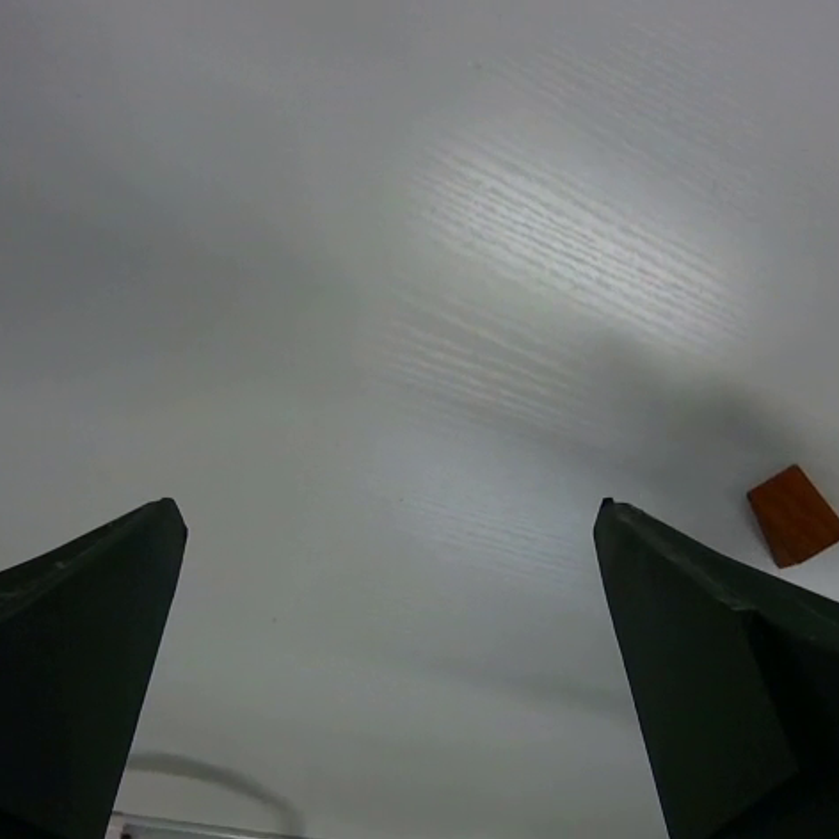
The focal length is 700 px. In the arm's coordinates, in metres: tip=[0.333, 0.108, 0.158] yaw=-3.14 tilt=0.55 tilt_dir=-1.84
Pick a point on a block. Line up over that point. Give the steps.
Block: pixel (799, 525)
Going straight down, the gripper lands at: (341, 352)
Gap right in the picture ≈ 0.222 m
Gap up in the picture ≈ -0.095 m
Picture right, in the arm's axes = (cos(yaw), sin(yaw)) = (cos(-3.14), sin(-3.14)) = (-1.000, -0.002)
Picture up, in the arm's axes = (-sin(yaw), cos(yaw)) = (0.002, -1.000)
Move = gap right × picture right + gap up × picture up = 0.222 × (-1.000, -0.002) + (-0.095) × (0.002, -1.000) = (-0.222, 0.095) m
Target = tip + move = (0.333, 0.108) + (-0.222, 0.095) = (0.111, 0.203) m
Length of the move = √((-0.222)² + 0.095²) = 0.241 m
Lined up before the move (within 0.02 m)? 0.241 ≥ 0.02, so no
